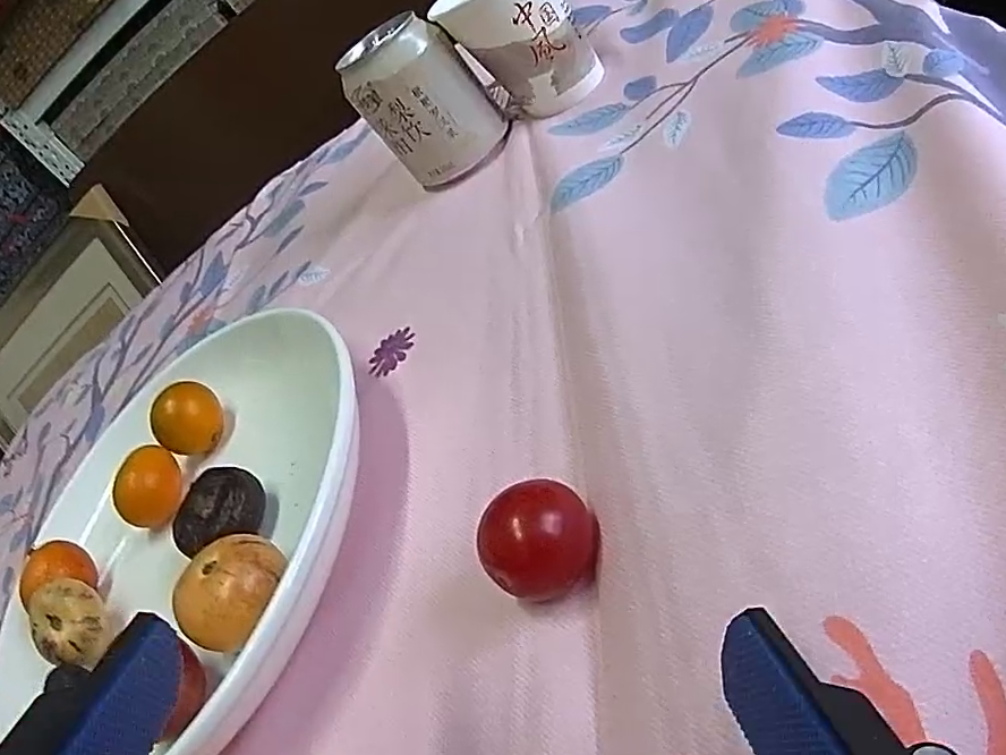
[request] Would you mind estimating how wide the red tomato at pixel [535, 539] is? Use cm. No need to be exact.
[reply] 3cm
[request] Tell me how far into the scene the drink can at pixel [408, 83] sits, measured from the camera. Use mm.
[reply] 331mm
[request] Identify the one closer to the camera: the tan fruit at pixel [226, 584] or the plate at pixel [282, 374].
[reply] the tan fruit
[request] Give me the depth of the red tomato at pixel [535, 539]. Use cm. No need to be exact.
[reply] 17cm
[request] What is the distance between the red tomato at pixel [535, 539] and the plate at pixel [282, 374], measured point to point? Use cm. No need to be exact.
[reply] 19cm
